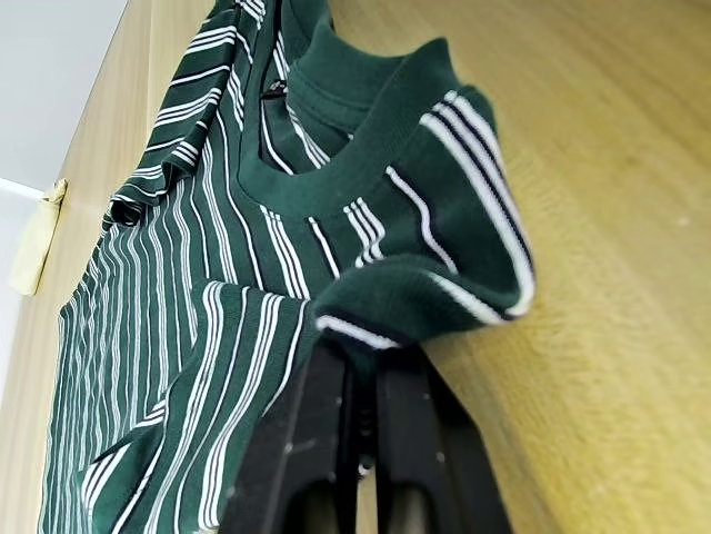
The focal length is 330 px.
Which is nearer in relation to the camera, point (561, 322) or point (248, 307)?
point (561, 322)

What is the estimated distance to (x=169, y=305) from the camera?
0.702ft

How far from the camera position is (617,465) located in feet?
0.224

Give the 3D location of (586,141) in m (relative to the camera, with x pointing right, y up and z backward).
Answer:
(0.056, 0.037, -0.084)

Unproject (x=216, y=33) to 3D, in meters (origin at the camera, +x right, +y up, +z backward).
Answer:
(-0.099, 0.174, -0.229)

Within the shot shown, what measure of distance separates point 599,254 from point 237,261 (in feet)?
0.466

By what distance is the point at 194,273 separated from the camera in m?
0.196

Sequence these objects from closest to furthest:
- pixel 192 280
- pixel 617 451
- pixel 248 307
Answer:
1. pixel 617 451
2. pixel 248 307
3. pixel 192 280

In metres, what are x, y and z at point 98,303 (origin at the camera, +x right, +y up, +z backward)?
(-0.244, -0.012, -0.312)

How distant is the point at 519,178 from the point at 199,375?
0.495 feet

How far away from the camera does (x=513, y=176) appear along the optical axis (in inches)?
3.54

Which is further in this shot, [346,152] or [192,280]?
[192,280]

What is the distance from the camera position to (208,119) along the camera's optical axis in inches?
9.23

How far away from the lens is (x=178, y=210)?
246 millimetres

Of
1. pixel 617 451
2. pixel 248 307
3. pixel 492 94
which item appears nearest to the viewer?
pixel 617 451

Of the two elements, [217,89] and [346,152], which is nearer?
[346,152]

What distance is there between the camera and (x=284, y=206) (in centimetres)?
14.5

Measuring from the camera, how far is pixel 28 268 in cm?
58.9

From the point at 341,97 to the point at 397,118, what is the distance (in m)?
0.034

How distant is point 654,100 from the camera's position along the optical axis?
7.6 centimetres

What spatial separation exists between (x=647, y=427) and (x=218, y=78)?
11.07 inches

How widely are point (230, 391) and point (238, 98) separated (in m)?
0.182

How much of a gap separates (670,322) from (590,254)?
0.066ft
